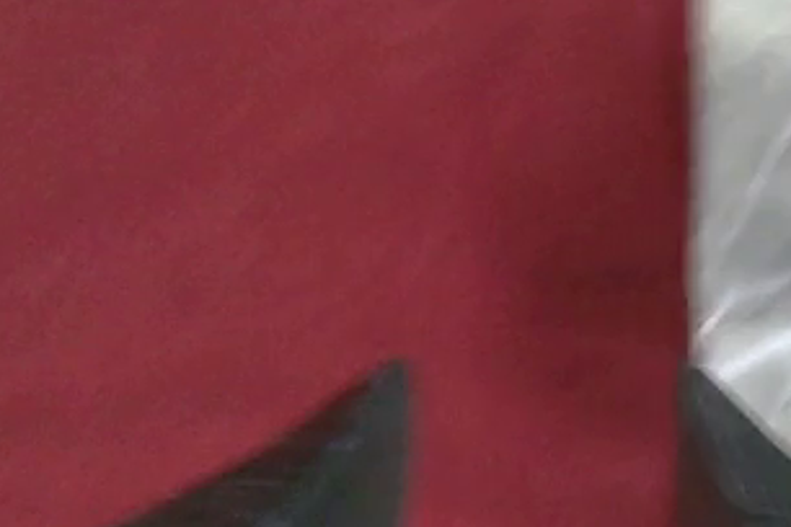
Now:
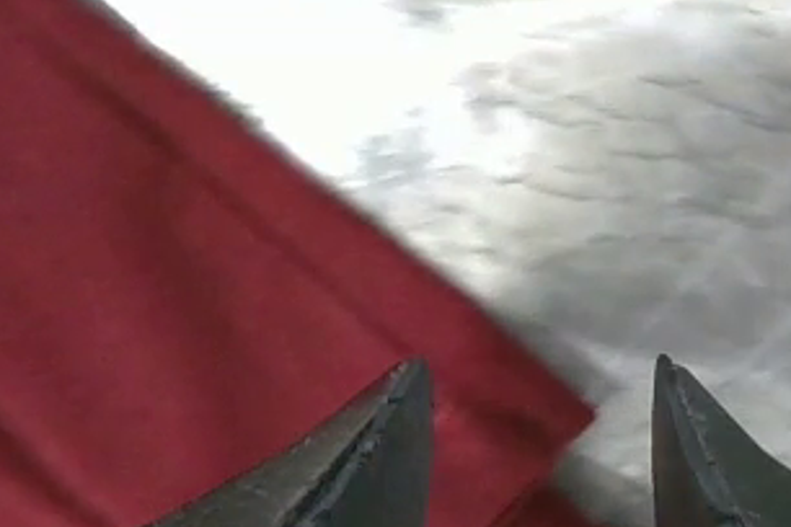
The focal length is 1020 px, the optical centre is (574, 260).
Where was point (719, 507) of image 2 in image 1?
on the gripper
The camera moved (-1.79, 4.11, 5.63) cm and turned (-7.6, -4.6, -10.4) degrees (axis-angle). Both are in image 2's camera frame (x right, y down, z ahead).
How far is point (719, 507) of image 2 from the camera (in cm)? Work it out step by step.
Same point in image 1: it moves with the camera, so can't triangulate
Depth ≈ 9.1 cm
